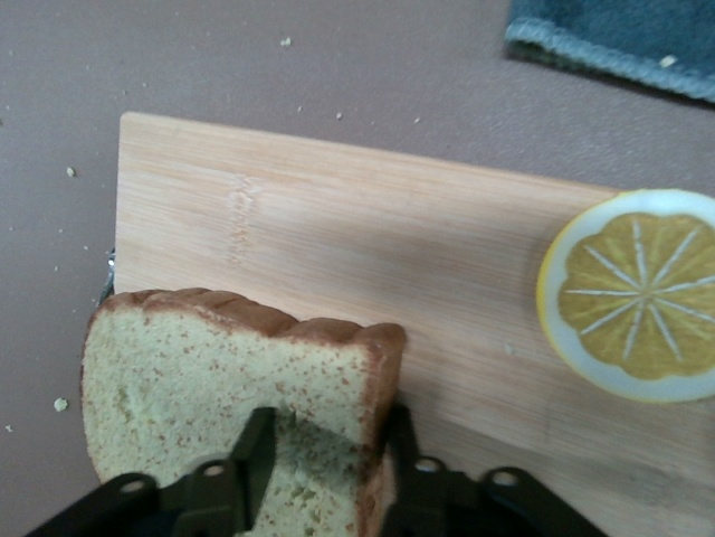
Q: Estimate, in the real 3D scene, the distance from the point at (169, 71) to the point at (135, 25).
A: 2.8 cm.
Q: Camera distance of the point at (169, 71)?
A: 18.8 cm.
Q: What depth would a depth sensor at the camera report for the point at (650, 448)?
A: 12.6 cm.
